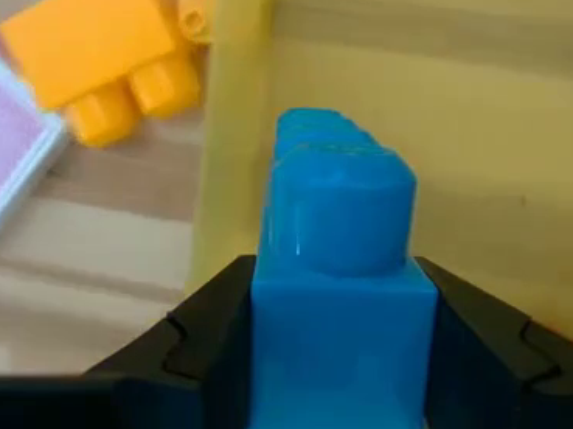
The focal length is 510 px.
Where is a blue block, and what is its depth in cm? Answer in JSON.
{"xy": [343, 294], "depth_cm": 8.2}
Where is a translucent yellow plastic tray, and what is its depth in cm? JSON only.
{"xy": [541, 42], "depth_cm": 20.3}
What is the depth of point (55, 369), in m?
0.269
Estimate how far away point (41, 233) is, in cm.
25.0
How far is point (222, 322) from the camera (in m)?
0.074
